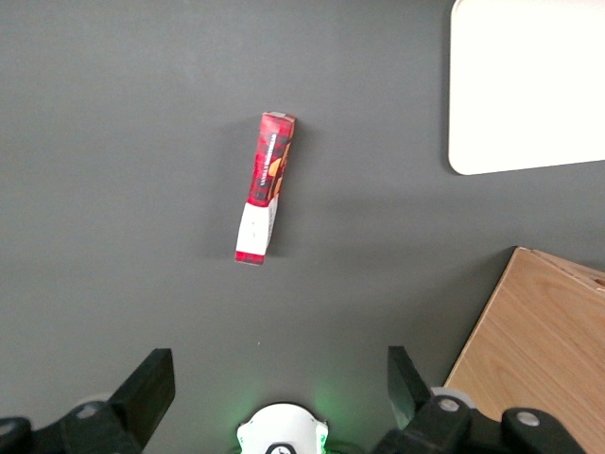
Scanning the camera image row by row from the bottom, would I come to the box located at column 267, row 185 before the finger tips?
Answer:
No.
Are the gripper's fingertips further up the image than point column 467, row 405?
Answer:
Yes.
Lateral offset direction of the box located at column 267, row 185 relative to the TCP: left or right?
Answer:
Left, judging by the image.
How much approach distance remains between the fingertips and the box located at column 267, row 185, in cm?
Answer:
34.8 cm forward.
